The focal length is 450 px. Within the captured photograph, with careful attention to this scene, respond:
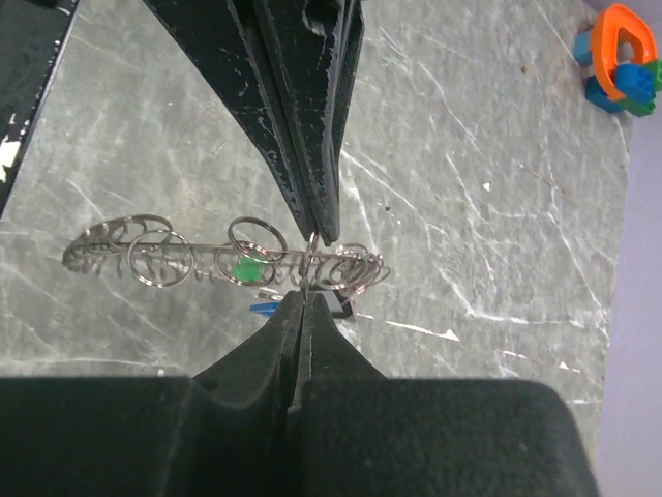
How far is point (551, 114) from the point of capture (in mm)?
592

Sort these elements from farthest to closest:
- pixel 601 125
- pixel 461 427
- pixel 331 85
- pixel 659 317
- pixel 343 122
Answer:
pixel 601 125, pixel 659 317, pixel 343 122, pixel 331 85, pixel 461 427

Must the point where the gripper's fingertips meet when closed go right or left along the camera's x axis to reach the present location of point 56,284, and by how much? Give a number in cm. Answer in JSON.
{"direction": "left", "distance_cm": 18.8}

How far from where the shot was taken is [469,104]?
1.704 feet

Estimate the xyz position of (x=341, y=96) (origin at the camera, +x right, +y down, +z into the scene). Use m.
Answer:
(0.004, -0.051, 0.150)

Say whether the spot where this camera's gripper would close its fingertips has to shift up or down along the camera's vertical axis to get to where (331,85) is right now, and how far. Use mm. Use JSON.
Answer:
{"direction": "up", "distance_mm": 59}

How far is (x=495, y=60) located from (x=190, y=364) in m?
0.487

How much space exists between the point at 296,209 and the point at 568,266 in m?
0.551

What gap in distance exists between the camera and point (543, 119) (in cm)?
58.2

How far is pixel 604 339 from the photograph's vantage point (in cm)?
62.0

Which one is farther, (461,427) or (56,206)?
(56,206)

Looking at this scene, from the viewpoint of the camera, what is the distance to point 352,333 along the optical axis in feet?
1.409

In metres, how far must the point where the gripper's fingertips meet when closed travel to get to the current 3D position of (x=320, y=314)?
0.032

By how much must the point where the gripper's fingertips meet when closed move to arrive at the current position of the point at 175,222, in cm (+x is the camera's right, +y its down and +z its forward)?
(-11.6, -3.9, 20.7)

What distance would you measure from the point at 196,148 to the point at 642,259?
60.6 centimetres

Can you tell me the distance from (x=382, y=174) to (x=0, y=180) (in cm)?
32.0

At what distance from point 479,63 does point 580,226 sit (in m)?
0.259

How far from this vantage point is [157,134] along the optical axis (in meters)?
0.353

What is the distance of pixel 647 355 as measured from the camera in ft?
1.917

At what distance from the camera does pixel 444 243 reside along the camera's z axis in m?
0.491

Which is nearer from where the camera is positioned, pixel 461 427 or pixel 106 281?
pixel 461 427

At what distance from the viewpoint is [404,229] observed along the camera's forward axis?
46.6 cm

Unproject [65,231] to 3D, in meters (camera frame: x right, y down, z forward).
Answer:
(-0.193, -0.012, 0.319)

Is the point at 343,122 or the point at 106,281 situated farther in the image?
the point at 106,281

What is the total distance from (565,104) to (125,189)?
563 millimetres

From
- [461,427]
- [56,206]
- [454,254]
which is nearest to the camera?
[461,427]

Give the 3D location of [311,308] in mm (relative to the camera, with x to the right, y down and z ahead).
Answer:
(-5, 16, 124)
